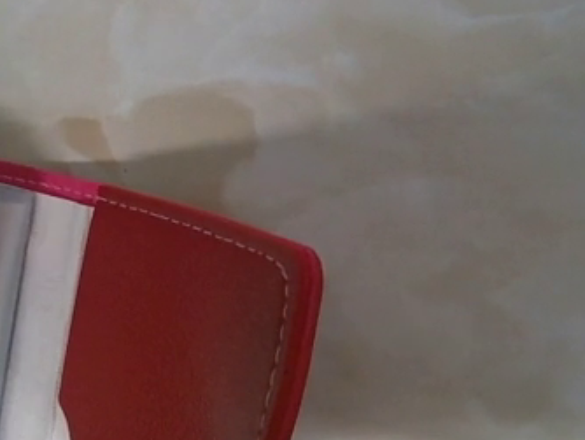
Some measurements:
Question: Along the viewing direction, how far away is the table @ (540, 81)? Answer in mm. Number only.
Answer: 121

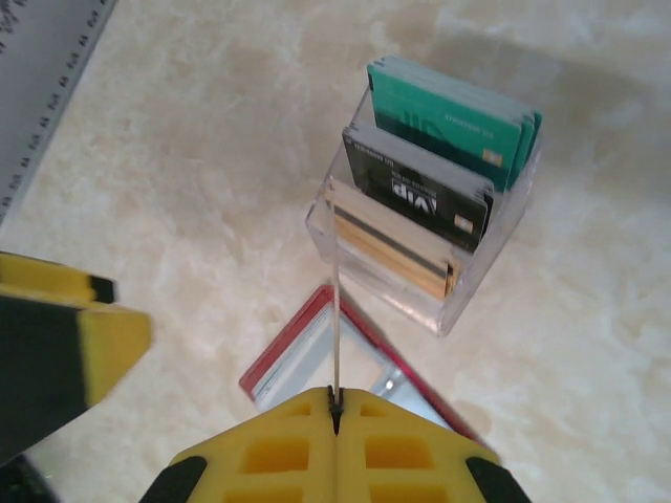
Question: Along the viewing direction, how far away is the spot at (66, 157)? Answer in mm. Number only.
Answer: 452

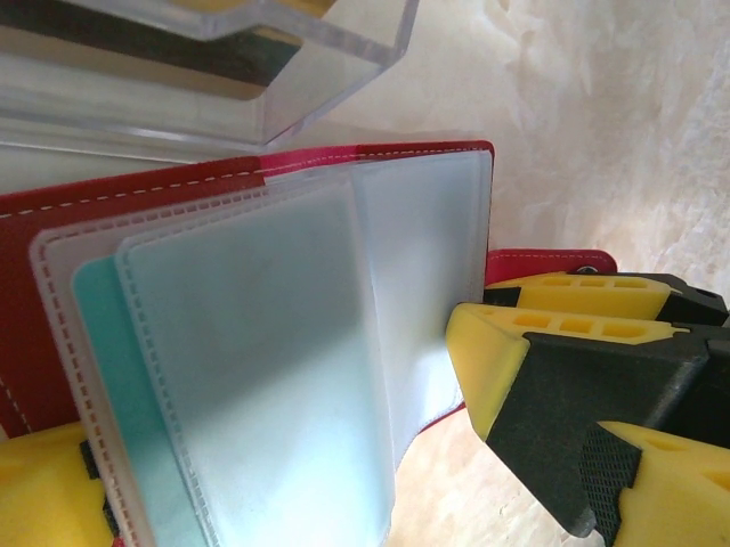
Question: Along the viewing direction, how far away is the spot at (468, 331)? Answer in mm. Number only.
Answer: 139

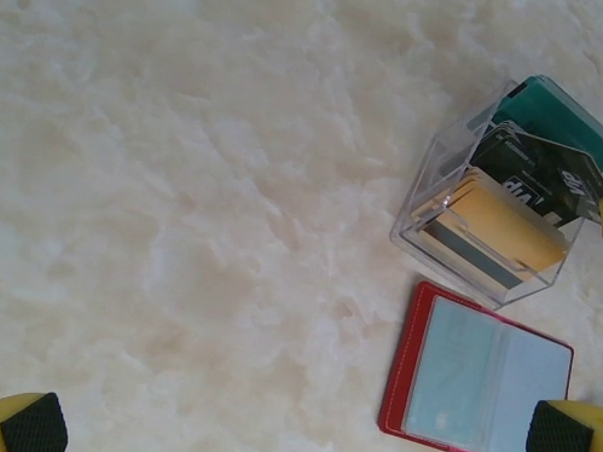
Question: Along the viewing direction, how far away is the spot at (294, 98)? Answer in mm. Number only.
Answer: 325

